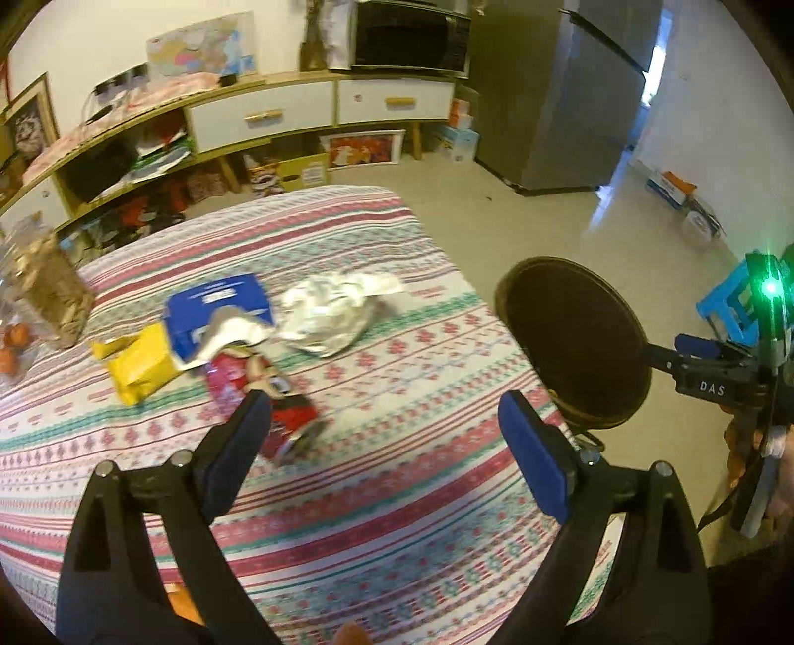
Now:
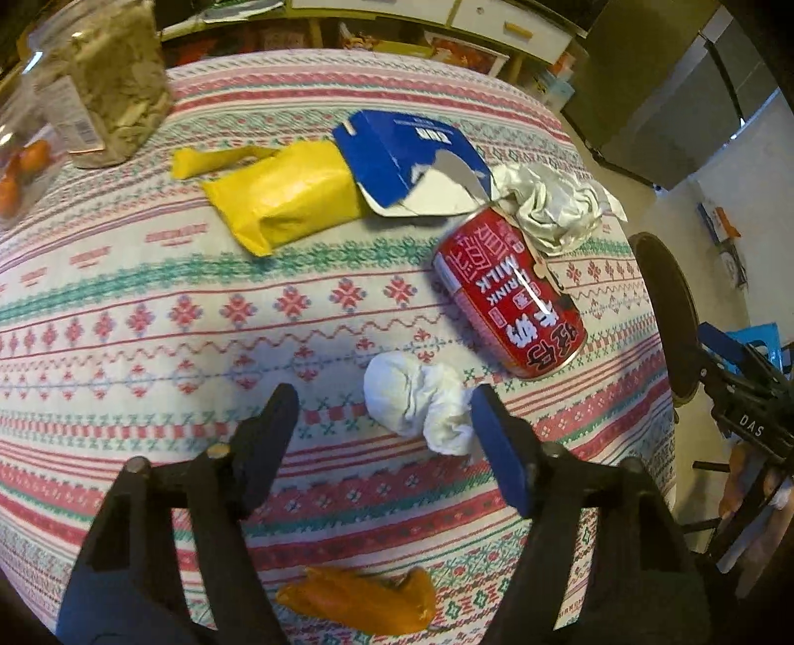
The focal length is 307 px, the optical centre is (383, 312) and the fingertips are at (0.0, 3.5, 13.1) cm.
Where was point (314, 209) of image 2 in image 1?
[154, 373]
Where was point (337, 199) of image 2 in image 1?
[165, 364]
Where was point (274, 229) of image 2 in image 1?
[140, 388]
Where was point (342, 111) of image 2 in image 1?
[182, 288]
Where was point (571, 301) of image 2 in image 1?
[307, 403]
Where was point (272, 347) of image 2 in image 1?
[146, 455]
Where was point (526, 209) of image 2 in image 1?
[293, 326]
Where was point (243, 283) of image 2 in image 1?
[132, 420]
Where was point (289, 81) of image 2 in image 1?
[156, 267]
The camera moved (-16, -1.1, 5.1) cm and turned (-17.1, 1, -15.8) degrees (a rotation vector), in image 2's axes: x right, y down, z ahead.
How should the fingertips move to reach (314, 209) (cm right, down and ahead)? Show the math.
In image 1: (154, 373)
Lens distortion: too large to triangulate
Estimated depth ≈ 14.6 cm
Right of the camera ≈ -3.5 cm
Down from the camera ≈ -5.2 cm
From the fingertips = (right, down, depth) − fingertips = (-3.5, -5.2, 14.6) − (0.0, 3.5, 13.1) = (-3.5, -8.7, 1.5) cm
Would closing now pinch that exact spot? no
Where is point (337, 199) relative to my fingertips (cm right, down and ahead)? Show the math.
In image 1: (165, 364)
Lens distortion: too large to triangulate
Estimated depth ≈ 15.0 cm
Right of the camera ≈ -2.4 cm
Down from the camera ≈ -5.8 cm
From the fingertips = (right, down, depth) − fingertips = (-2.4, -5.8, 15.0) − (0.0, 3.5, 13.1) = (-2.4, -9.3, 1.9) cm
Would closing now pinch that exact spot? no
